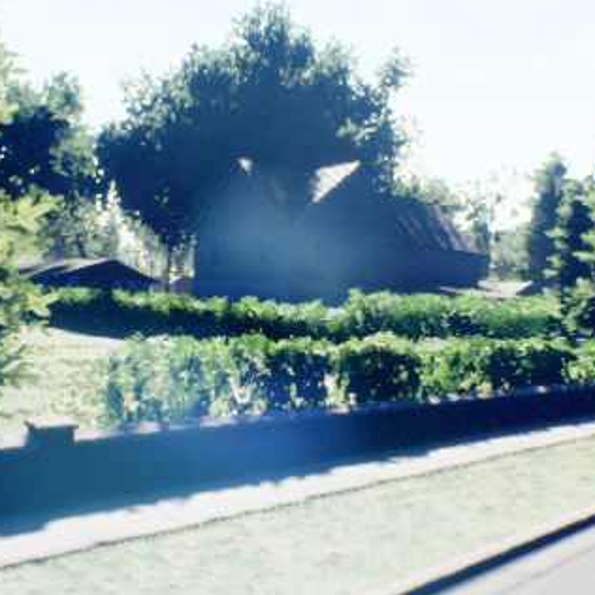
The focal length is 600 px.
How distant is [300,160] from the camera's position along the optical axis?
167 feet

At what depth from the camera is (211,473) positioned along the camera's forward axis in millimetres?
7838

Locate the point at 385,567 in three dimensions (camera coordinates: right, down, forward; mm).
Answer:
(784, 2460, 5423)

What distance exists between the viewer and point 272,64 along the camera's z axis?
2190 inches

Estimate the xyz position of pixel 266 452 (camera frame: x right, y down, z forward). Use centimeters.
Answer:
(-46, 222, 846)

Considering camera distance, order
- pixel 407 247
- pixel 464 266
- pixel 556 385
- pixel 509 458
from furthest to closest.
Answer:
1. pixel 464 266
2. pixel 407 247
3. pixel 556 385
4. pixel 509 458

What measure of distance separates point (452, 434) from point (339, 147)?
39729 mm

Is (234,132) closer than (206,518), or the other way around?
(206,518)

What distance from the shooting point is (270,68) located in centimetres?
5550

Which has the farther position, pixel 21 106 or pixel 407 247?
pixel 21 106

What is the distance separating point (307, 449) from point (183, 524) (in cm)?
323

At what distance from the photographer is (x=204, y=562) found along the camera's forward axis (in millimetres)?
5220

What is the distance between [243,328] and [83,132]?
163ft

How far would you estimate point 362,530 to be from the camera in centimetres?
630

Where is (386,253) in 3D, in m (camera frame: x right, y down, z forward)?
(5.91, -2.91, 41.25)

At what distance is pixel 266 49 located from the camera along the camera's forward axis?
55307mm

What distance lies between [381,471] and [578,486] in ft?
9.02

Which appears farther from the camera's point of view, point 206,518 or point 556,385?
point 556,385

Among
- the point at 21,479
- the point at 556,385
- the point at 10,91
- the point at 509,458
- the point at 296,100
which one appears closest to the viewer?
the point at 21,479

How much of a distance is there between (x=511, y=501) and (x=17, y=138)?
65539mm

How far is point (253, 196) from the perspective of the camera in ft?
125

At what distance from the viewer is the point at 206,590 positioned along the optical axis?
471 cm

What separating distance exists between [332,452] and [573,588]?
14.1ft
